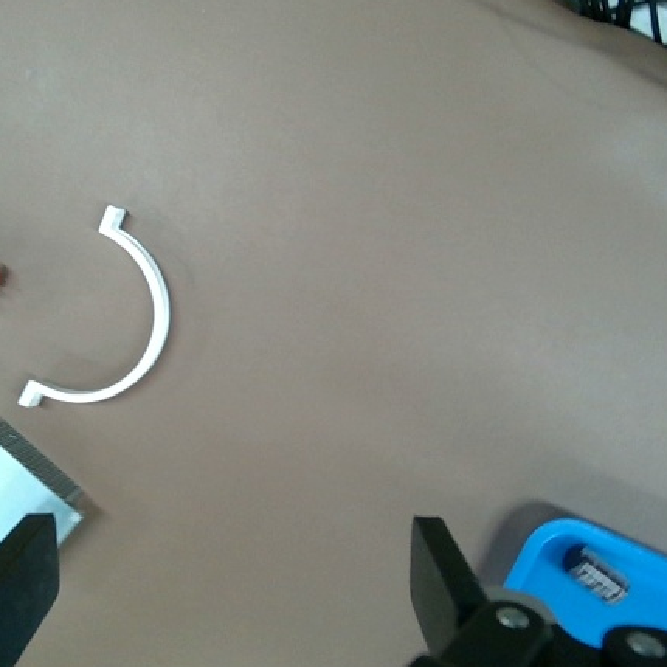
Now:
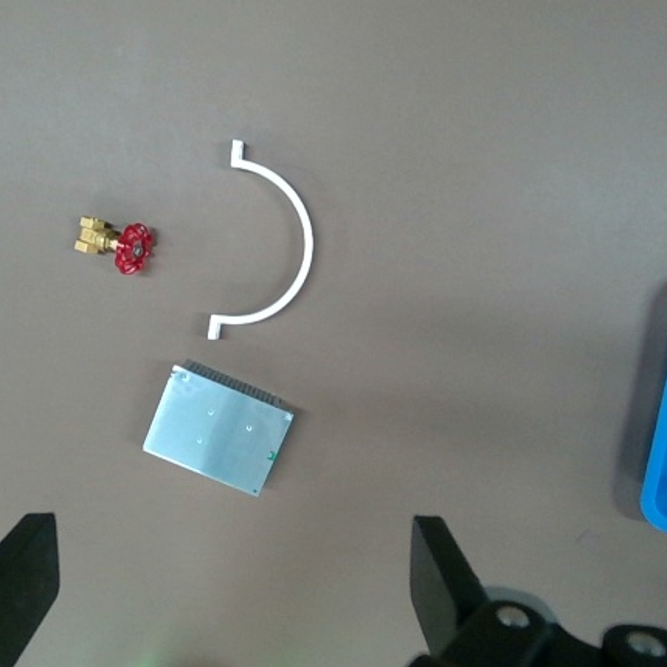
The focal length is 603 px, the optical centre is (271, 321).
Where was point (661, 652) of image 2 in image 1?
on the gripper
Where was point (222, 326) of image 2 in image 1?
[42, 396]
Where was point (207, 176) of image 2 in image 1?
[77, 232]
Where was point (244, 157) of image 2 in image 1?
[121, 226]
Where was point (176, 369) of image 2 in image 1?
out of view
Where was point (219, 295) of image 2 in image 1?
[52, 359]
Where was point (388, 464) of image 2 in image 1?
[176, 600]
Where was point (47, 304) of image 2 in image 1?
out of view
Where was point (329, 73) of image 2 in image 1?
[237, 169]
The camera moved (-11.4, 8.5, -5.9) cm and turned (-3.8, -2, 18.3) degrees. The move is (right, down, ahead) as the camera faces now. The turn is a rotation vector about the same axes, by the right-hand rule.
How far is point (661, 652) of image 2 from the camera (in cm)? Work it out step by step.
Same point in image 1: it moves with the camera, so can't triangulate
Estimated depth ≈ 9.2 cm
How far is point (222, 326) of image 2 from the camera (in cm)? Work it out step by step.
Same point in image 1: (42, 396)
Lens distortion: small
Without the rotation = (42, 396) rotated by (3.8, 2, -18.3) degrees = (95, 419)
Parallax in x = 95 - 222 = -127 px
Pixels from centre = 95 - 271 = -176 px
Depth = (focal length × move right - pixels from centre × move ahead) / parallax = (603 × (-11.4) - (-176) × (-5.9)) / (-127) = (-6874.2 - 1038.4) / (-127) = -7912.6 / (-127) = 62.3 cm
